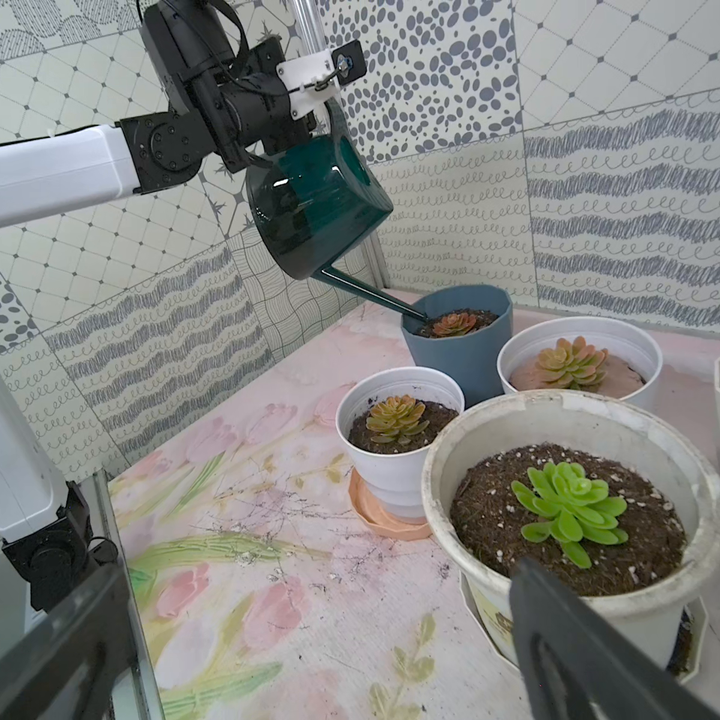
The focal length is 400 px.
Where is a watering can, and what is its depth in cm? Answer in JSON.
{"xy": [320, 203], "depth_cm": 49.7}
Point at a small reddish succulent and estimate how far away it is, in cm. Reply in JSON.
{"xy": [572, 363], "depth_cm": 37.7}
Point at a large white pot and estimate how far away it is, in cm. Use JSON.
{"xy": [591, 423], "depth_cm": 30.7}
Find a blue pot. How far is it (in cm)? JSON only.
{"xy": [464, 356], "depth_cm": 47.4}
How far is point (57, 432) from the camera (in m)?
0.706
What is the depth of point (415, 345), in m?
0.503
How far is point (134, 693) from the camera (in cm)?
39.5
